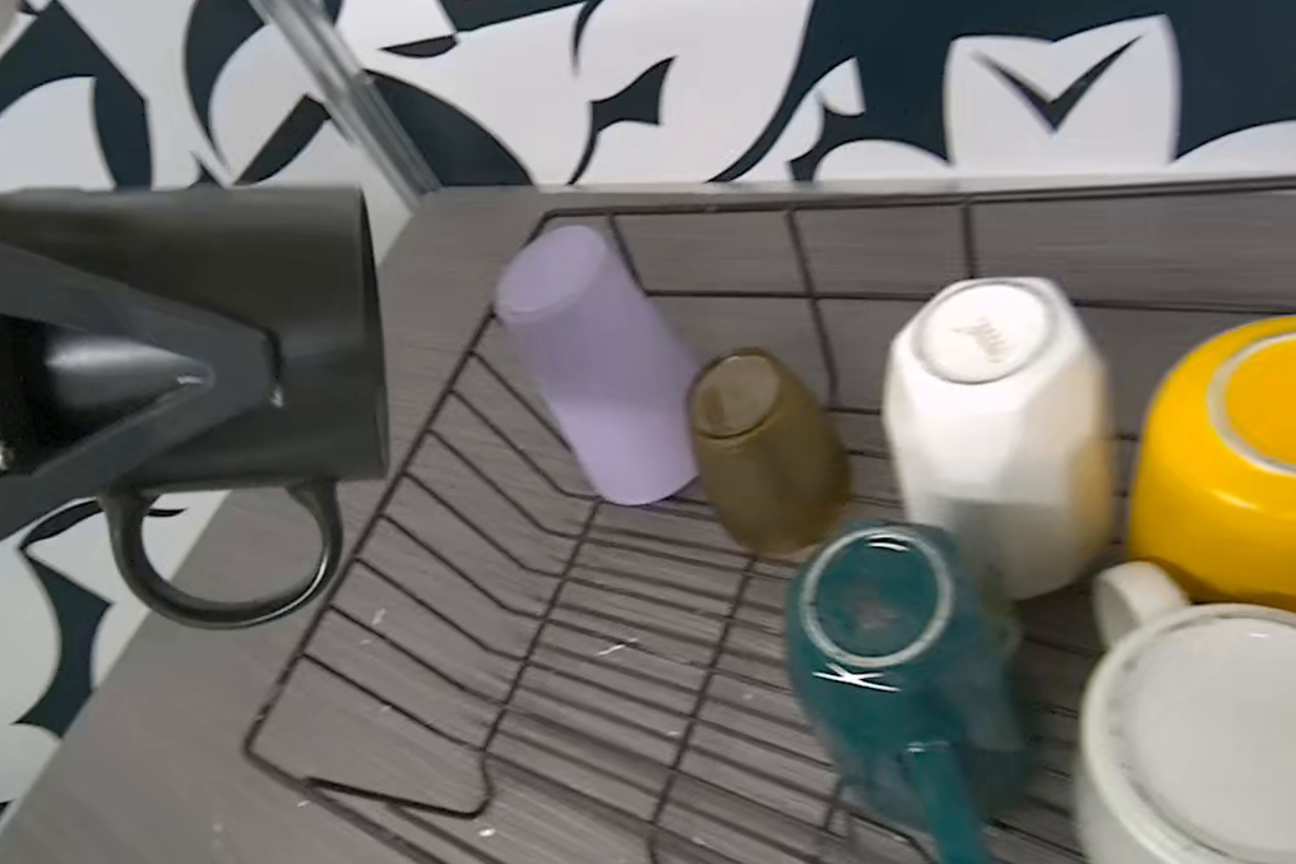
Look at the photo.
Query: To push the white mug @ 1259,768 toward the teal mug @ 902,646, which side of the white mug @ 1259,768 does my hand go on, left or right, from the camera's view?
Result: right
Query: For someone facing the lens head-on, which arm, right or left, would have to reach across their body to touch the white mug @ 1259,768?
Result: right
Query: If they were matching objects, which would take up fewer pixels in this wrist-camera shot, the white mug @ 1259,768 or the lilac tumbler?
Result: the lilac tumbler
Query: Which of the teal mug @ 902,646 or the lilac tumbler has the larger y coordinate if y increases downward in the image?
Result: the teal mug
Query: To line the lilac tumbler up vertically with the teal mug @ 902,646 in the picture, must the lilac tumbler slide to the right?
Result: yes
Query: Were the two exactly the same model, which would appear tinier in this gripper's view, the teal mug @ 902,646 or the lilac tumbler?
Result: the lilac tumbler
